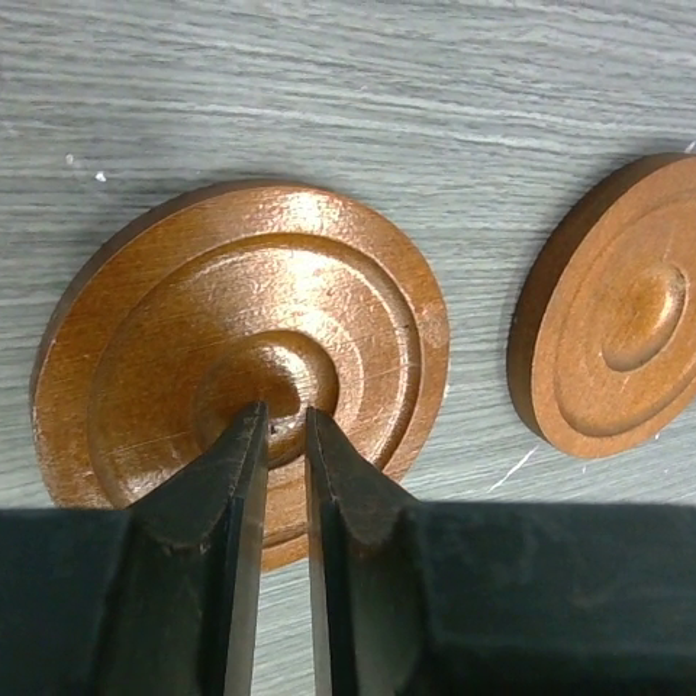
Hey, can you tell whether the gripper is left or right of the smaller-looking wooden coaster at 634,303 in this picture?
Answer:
left
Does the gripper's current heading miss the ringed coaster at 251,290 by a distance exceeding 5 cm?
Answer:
no
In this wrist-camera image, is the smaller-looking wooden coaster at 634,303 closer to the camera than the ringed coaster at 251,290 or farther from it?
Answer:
farther
